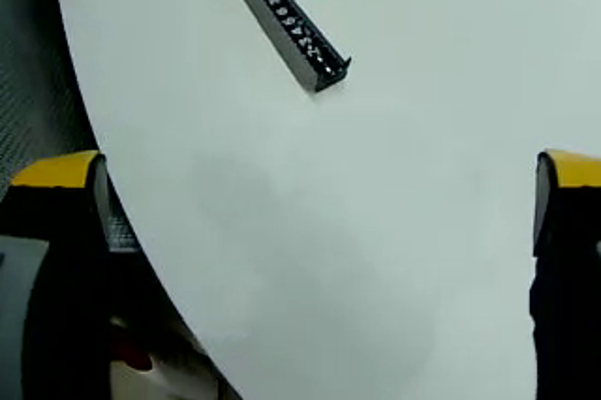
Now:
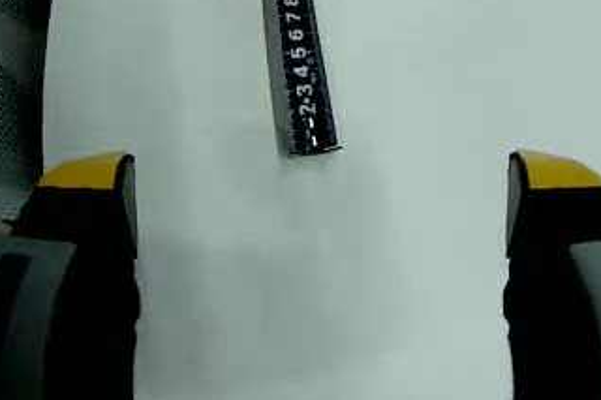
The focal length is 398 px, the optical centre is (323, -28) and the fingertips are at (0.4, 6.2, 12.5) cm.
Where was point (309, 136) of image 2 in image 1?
[324, 69]
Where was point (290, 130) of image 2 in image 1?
[309, 72]
